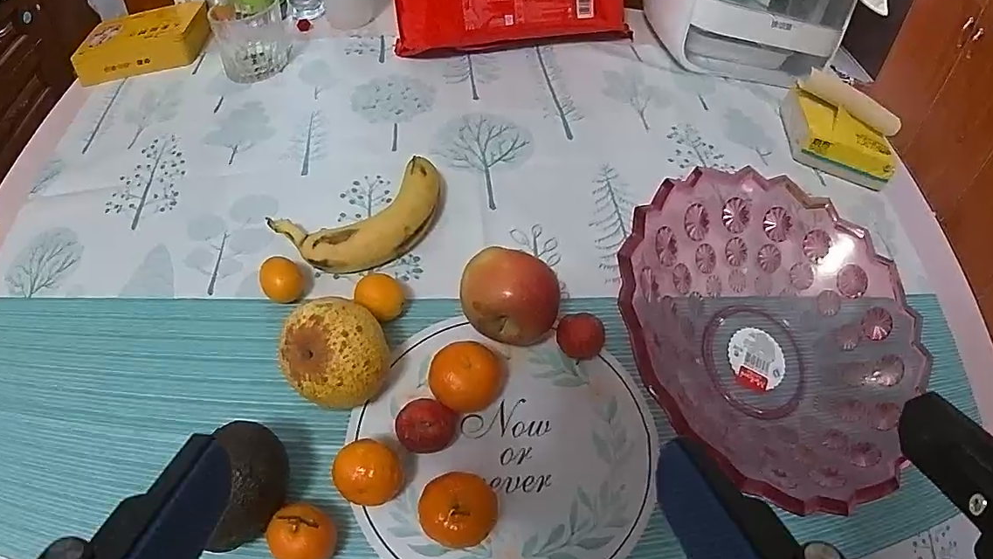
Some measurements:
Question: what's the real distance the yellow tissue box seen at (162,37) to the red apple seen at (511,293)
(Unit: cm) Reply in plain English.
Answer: Going straight from the yellow tissue box seen at (162,37) to the red apple seen at (511,293) covers 55.1 centimeters.

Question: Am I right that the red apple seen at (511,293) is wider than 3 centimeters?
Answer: yes

